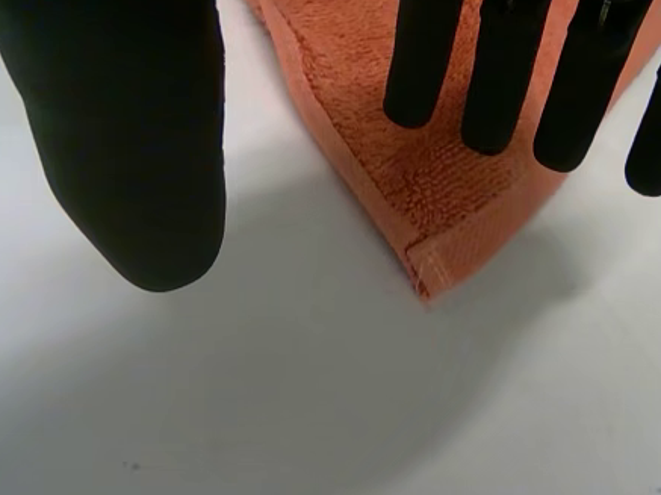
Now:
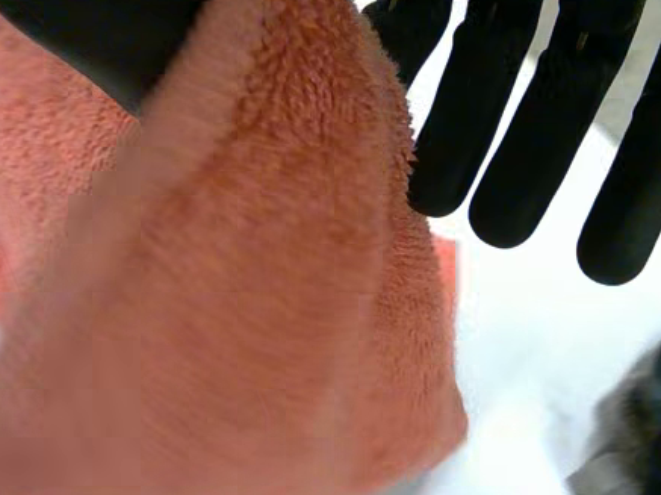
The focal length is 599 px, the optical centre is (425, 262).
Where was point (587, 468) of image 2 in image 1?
out of view
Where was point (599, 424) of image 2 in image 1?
out of view
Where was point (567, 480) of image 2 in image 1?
out of view
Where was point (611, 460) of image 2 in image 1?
out of view
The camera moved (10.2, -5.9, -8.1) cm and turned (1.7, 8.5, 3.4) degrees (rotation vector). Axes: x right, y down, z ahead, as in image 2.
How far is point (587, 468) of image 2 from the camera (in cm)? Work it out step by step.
Match in image 1: out of view, so can't triangulate
Estimated depth ≈ 33.2 cm
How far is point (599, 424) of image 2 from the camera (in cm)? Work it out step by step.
Match in image 1: out of view, so can't triangulate
Estimated depth ≈ 38.3 cm
